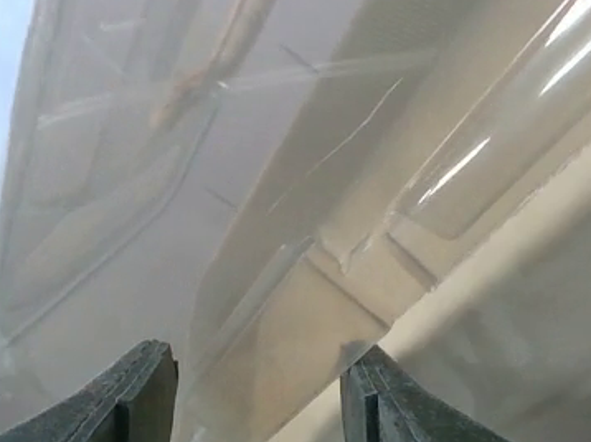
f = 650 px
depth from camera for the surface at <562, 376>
15.2 centimetres

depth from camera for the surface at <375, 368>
11.5 centimetres

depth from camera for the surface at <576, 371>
15.0 centimetres

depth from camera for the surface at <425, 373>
15.4 centimetres

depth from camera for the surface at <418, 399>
9.9 centimetres

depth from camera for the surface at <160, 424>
12.5 centimetres

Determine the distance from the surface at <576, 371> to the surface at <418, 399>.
6.9 centimetres

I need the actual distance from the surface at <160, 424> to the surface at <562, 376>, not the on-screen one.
9.4 centimetres

